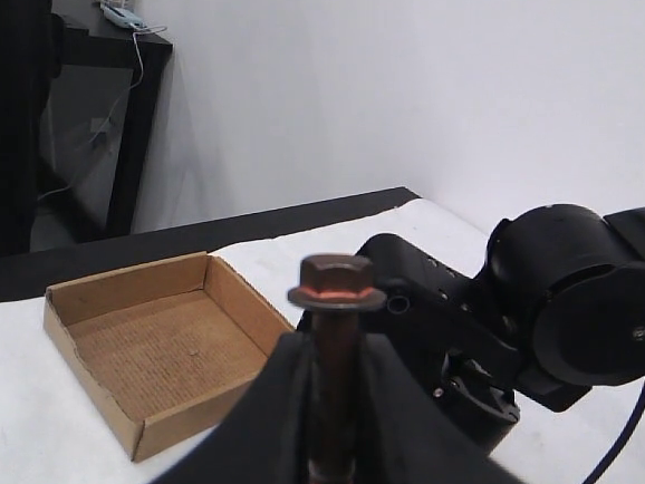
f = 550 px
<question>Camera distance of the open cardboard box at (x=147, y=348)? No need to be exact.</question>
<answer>18 inches</answer>
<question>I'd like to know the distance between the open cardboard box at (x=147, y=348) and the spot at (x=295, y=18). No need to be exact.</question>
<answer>32 inches</answer>
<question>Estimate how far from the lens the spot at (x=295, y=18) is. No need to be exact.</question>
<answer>42 inches</answer>
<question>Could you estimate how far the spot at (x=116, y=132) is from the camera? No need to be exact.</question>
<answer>60 inches</answer>
